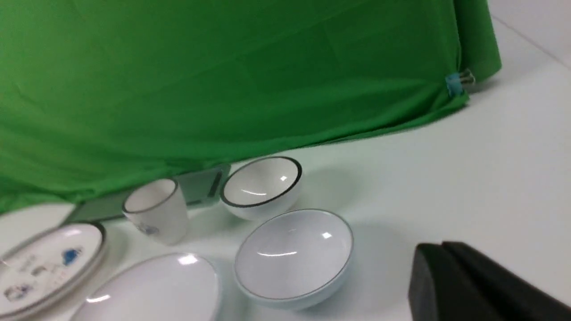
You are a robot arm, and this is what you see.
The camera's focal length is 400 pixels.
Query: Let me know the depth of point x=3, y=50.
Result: 64.9cm
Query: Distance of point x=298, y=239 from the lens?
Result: 47.2cm
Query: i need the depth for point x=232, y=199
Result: 54.2cm
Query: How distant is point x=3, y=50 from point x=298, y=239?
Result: 57.2cm
